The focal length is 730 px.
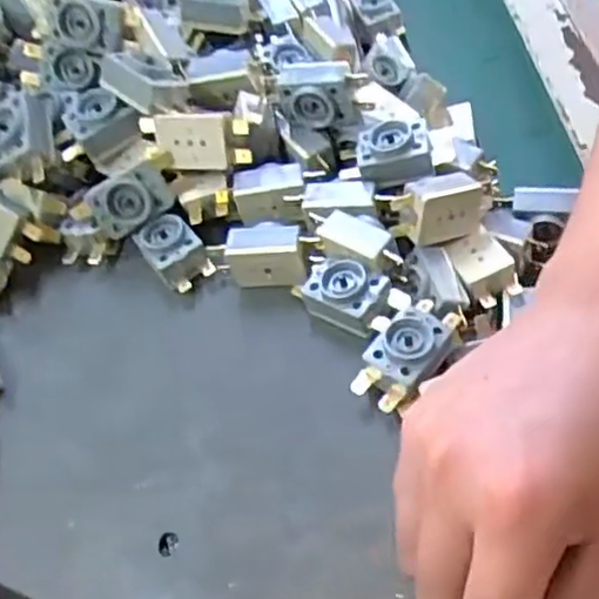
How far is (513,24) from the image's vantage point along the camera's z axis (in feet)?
1.712

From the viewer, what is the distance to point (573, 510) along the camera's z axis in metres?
0.188

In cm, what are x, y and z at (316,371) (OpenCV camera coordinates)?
(0.9, 3.5, 34.6)

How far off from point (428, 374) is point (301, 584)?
0.104 meters

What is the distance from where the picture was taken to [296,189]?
1.267 feet

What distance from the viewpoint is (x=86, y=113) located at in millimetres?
417

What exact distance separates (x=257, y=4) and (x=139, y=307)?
8.57 inches

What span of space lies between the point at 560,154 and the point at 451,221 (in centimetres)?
12.1

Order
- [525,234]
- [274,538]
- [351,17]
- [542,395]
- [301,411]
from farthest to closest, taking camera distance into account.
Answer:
[351,17]
[525,234]
[301,411]
[274,538]
[542,395]

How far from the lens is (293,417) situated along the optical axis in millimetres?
337

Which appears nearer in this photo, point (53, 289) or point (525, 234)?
point (525, 234)

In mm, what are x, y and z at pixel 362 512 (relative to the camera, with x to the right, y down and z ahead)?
(27, 90, 300)

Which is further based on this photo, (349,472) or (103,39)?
(103,39)

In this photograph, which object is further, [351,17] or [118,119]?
[351,17]

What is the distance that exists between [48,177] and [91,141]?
3.0cm

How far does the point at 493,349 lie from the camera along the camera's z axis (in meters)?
0.232

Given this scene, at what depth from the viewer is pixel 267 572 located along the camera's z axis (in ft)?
0.977

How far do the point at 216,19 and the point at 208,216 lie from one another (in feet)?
0.442

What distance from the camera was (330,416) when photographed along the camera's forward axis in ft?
1.085

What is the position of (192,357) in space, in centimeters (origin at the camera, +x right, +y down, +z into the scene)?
(-5.1, 3.0, 37.1)

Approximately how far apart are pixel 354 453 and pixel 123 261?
0.587ft

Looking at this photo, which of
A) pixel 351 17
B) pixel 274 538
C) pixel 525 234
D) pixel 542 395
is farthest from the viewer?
pixel 351 17

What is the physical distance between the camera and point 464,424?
211 millimetres
